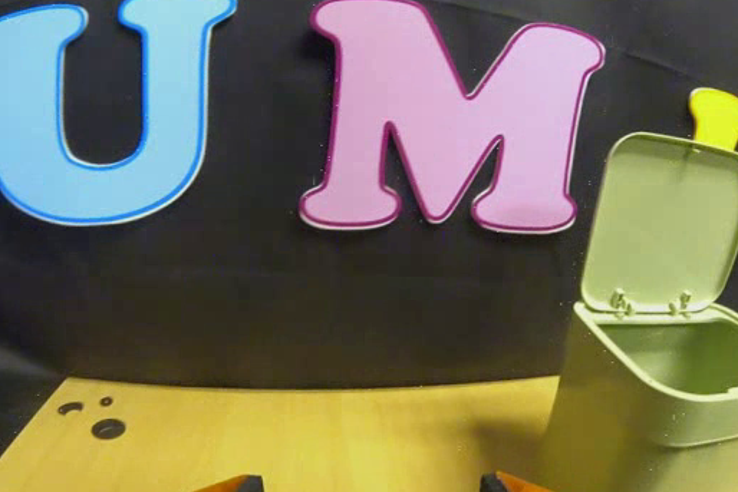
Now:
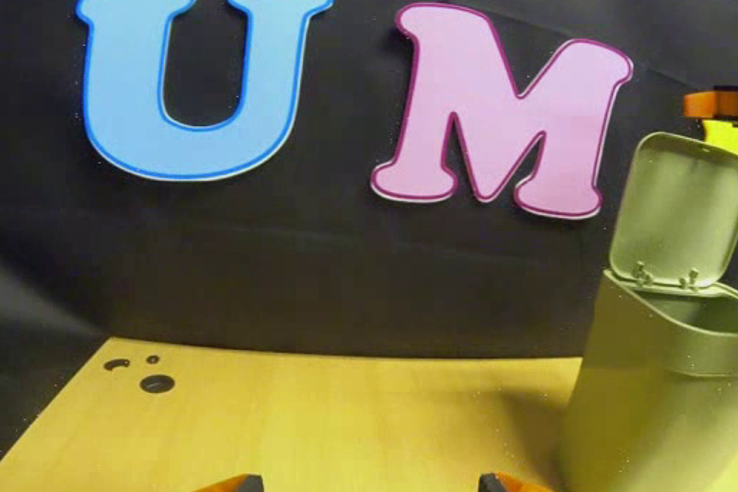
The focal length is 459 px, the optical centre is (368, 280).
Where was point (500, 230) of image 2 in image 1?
[457, 251]
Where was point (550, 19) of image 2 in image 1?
[500, 2]
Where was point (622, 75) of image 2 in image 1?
[592, 62]
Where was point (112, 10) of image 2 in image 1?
[4, 45]
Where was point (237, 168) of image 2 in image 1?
[150, 207]
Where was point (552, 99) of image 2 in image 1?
[507, 97]
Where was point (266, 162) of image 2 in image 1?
[180, 198]
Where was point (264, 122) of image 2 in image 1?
[173, 153]
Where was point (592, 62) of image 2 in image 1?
[554, 49]
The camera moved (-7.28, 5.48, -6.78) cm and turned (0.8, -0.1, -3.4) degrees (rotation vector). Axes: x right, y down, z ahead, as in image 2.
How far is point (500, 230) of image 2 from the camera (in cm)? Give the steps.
In image 1: (457, 251)
Lens distortion: too large to triangulate
Estimated depth ≈ 63.8 cm
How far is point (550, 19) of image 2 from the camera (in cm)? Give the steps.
In image 1: (500, 2)
Lens distortion: too large to triangulate
Estimated depth ≈ 48.6 cm
